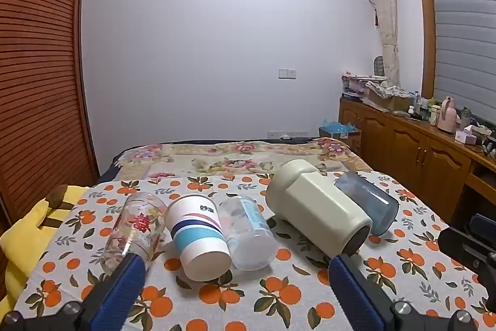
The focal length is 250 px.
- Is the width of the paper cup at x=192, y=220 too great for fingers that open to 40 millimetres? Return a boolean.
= True
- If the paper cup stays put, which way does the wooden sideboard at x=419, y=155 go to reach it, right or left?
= left
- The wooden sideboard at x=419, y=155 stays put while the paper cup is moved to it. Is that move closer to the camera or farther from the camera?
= farther
